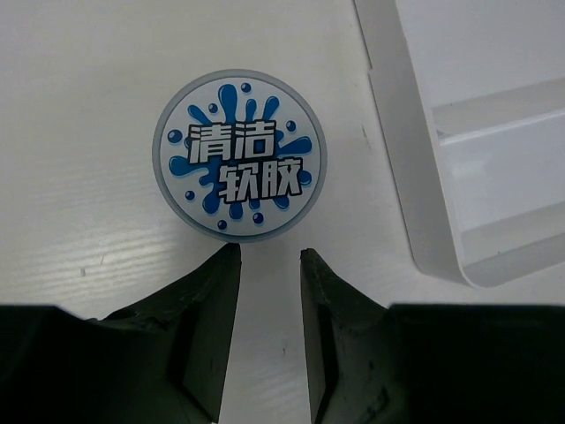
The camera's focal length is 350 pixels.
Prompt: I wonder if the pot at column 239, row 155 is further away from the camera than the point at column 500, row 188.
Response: No.

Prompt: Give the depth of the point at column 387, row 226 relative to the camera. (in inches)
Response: Roughly 8.3 inches.

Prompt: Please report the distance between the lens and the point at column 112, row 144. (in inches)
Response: Roughly 7.0 inches.

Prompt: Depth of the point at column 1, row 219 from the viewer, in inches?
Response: Roughly 6.6 inches.

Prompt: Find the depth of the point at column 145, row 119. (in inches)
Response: Roughly 7.2 inches.

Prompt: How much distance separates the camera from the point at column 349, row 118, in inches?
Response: Roughly 8.1 inches.

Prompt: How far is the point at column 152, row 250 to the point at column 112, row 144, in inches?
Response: Roughly 2.3 inches.

